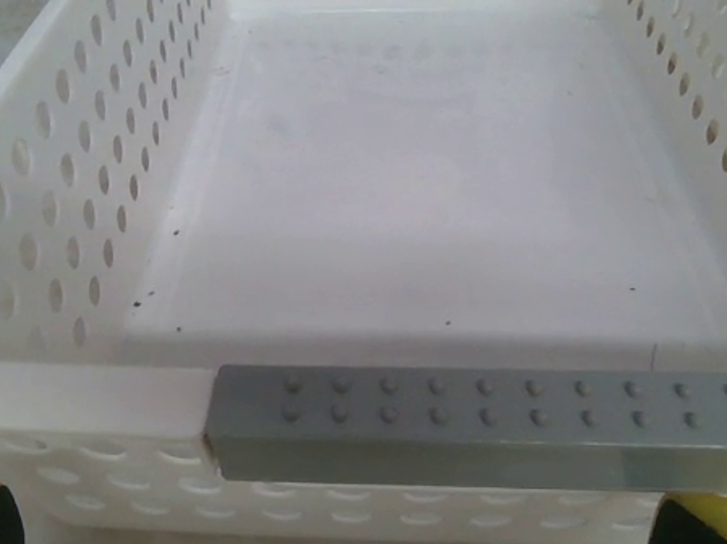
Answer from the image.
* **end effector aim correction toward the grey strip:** 0.025 m right / 0.019 m up
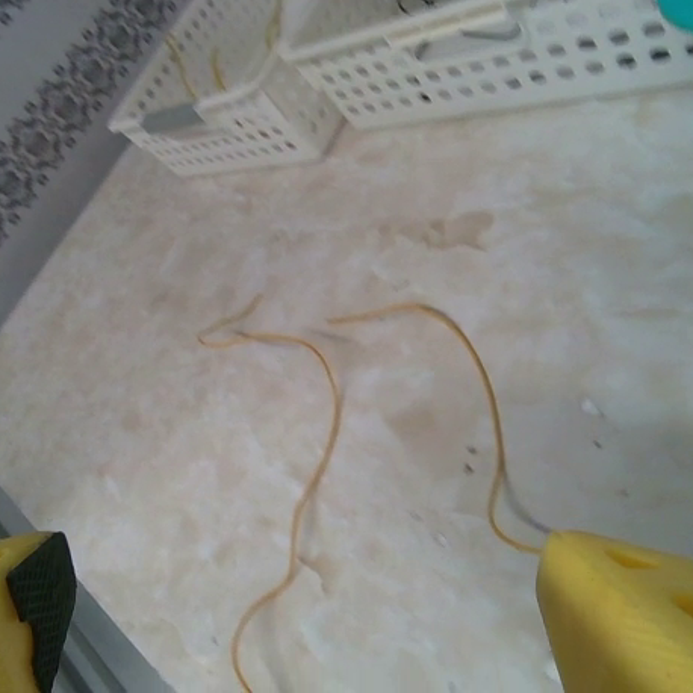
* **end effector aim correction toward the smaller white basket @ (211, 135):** 0.069 m left / 0.012 m up
